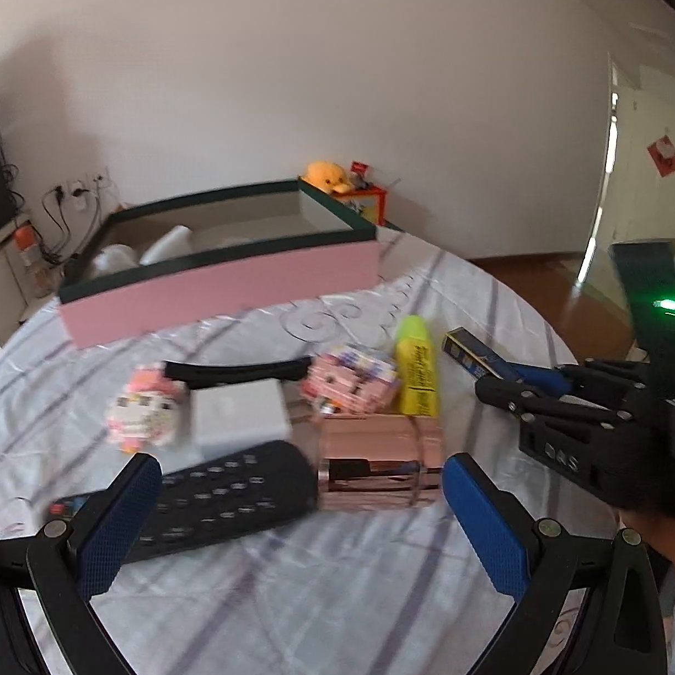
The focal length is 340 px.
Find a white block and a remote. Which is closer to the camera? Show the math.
White block: at (241, 416), depth ~ 17.5 cm
Remote: at (225, 498), depth ~ 14.4 cm
Depths: 14.4 < 17.5
Answer: remote
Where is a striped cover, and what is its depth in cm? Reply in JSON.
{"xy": [330, 610], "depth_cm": 11.2}
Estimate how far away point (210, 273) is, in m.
0.26
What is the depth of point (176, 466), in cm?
17.0
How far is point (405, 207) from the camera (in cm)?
150.8
